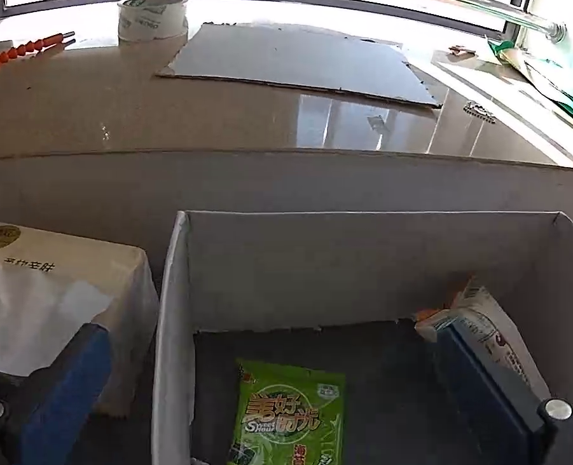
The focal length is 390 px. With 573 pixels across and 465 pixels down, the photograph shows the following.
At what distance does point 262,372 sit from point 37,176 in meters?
0.21

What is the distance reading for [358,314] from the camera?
0.950 ft

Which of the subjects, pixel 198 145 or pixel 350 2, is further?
pixel 350 2

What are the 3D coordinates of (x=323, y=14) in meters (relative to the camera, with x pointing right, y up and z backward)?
(0.068, 0.386, -0.617)

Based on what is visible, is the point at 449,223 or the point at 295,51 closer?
the point at 449,223

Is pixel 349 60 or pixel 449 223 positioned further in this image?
pixel 349 60

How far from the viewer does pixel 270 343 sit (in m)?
0.28

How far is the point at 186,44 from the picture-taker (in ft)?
1.36

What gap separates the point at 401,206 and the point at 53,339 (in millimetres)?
269

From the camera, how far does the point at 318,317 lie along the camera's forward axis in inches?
11.19

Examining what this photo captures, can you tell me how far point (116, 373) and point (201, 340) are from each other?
0.276ft

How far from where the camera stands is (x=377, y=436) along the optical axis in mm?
238

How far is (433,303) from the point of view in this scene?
11.48 inches

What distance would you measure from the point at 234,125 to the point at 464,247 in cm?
19.1

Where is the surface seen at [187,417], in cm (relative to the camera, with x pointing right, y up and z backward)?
(-5.8, -11.1, -21.0)

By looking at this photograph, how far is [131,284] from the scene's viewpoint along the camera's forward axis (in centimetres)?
22.1

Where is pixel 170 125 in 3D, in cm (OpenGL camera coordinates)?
(-8.7, 8.0, -27.7)

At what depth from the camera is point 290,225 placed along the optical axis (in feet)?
0.72

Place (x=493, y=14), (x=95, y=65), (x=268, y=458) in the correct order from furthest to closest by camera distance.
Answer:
1. (x=493, y=14)
2. (x=95, y=65)
3. (x=268, y=458)

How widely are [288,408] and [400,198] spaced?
18.2cm

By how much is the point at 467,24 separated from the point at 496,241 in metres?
0.75

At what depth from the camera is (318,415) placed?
23.7 centimetres

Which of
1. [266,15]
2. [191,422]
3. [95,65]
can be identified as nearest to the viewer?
[191,422]
